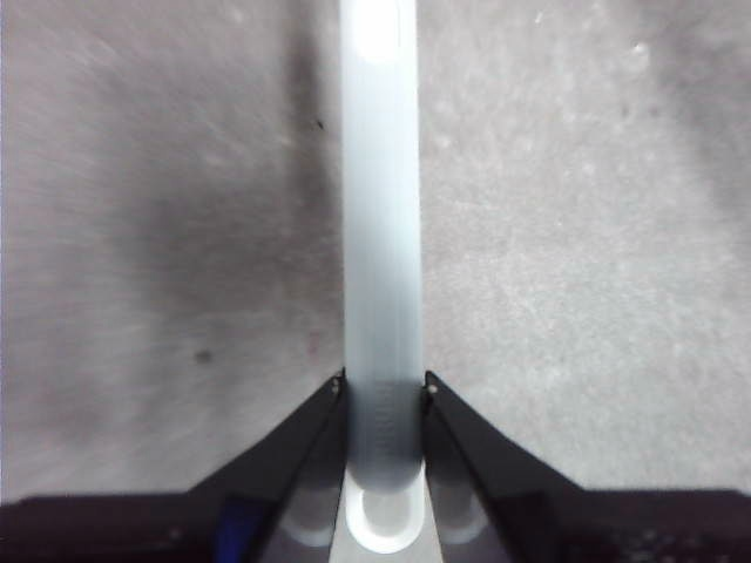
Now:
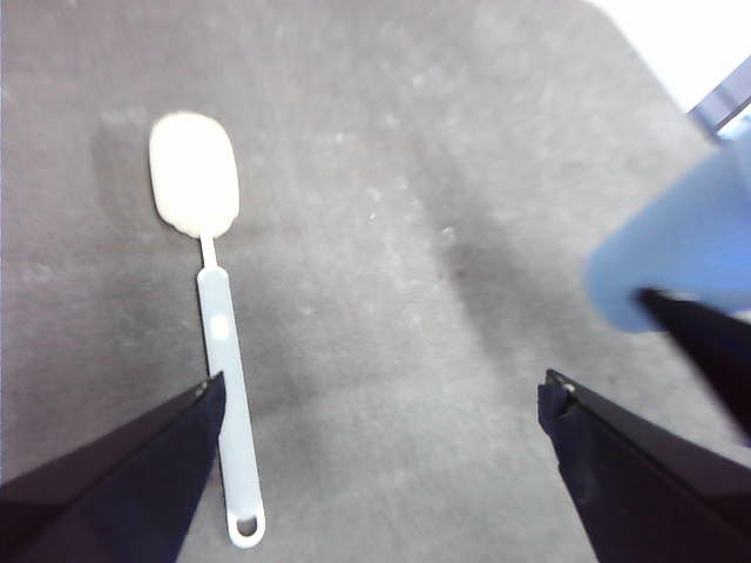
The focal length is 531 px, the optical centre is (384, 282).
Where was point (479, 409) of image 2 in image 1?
[664, 300]
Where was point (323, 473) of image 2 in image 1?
[453, 359]
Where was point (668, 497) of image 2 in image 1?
on the gripper
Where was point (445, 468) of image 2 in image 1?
[613, 371]
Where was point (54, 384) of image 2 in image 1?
[111, 203]
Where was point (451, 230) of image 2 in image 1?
[644, 49]
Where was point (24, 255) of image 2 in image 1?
[72, 25]
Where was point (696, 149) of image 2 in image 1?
out of view
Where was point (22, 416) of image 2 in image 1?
[70, 242]
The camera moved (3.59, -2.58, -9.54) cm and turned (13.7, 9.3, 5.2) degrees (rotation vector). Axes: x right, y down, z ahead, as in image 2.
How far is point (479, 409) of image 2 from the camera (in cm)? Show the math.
Same point in image 1: (664, 300)
Lens distortion: small
Corrected for the turn = (664, 300) rotated by (-13.7, -9.3, -5.2) degrees = (574, 404)
Parallax in x = 574 - 479 = 95 px
Pixels from centre = 574 - 384 = 190 px
Depth = (focal length * move right - pixels from centre * move ahead) / parallax = (531 * 3.59 - 190 * (-9.54)) / 95 = (1906.29 - (-1812.6)) / 95 = 3718.89 / 95 = 39.1 cm
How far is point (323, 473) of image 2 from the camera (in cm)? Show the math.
Same point in image 1: (453, 359)
Lens distortion: small
Corrected for the turn = (453, 359) rotated by (-13.7, -9.3, -5.2) degrees = (381, 492)
Parallax in x = 381 - 323 = 58 px
Pixels from centre = 381 - 384 = -3 px
Depth = (focal length * move right - pixels from centre * move ahead) / parallax = (531 * 3.59 - (-3) * (-9.54)) / 58 = (1906.29 - 28.62) / 58 = 1877.67 / 58 = 32.4 cm
